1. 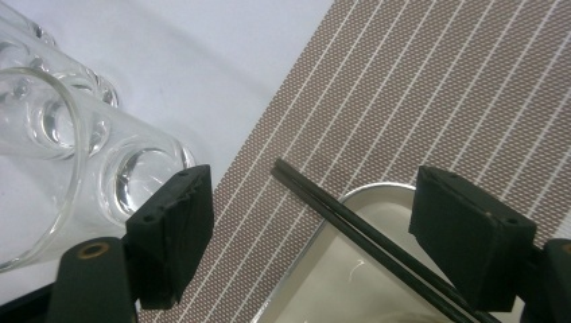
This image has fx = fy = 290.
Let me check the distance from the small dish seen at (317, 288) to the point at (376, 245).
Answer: About 0.037 m.
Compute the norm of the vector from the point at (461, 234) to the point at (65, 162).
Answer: ~0.238 m
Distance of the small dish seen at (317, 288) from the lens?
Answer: The small dish seen at (317, 288) sits about 0.149 m away.
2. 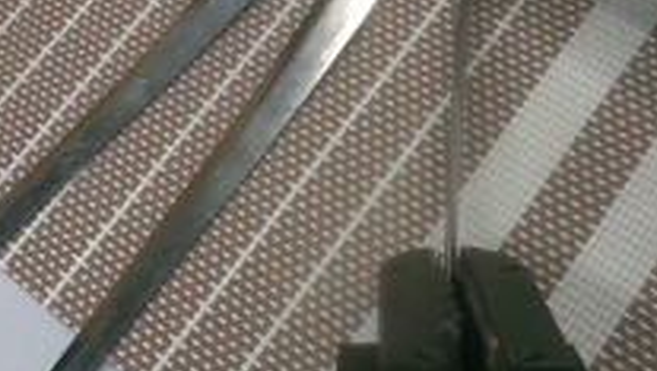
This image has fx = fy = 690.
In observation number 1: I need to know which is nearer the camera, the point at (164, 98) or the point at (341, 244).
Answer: Going with the point at (341, 244).
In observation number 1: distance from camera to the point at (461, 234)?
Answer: Approximately 0.073 m.
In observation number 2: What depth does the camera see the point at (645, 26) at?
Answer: The depth is 0.124 m.
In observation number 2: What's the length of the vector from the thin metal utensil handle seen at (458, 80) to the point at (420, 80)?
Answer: 0.007 m
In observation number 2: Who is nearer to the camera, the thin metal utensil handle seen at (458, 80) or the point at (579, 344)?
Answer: Closer: the point at (579, 344)
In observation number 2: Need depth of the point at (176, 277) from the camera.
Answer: I'd estimate 0.124 m.
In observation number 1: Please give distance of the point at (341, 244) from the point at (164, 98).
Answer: Looks like 0.142 m.
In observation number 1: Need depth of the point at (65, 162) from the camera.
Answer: I'd estimate 0.203 m.
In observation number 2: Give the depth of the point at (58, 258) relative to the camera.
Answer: The point at (58, 258) sits about 0.131 m away.
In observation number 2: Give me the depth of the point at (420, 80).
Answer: Its depth is about 0.129 m.
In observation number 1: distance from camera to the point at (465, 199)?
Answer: I'd say 0.073 m.
